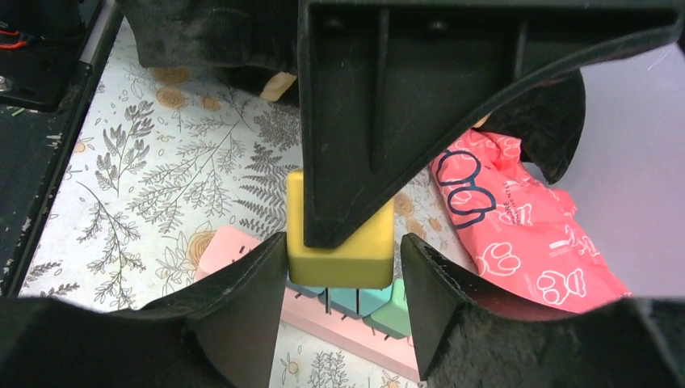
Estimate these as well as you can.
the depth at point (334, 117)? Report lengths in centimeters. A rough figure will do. Approximately 11 cm.
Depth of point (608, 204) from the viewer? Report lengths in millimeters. Somewhere near 567 mm.
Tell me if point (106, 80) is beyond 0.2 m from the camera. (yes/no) Yes
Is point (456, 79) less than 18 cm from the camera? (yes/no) Yes
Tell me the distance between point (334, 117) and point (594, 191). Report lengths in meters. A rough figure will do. Just about 0.64 m.
